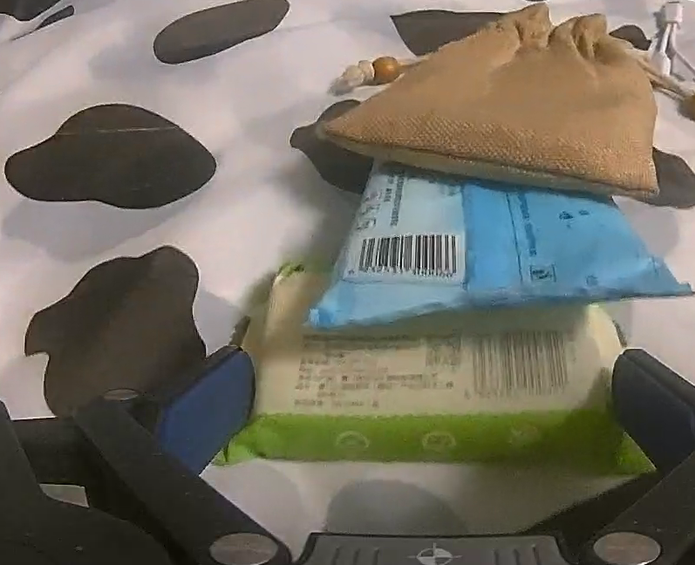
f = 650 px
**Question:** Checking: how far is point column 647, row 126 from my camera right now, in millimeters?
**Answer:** 174 millimeters or so.

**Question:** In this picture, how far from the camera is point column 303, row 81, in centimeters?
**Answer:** It's about 25.5 centimeters away.

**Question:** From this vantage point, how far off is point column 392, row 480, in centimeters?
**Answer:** 14.7 centimeters, roughly.

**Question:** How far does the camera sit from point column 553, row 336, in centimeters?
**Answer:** It's about 14.6 centimeters away.

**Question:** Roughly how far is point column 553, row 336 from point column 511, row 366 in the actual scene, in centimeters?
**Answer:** Somewhere around 1.3 centimeters.

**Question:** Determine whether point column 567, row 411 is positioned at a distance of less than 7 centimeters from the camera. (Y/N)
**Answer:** N

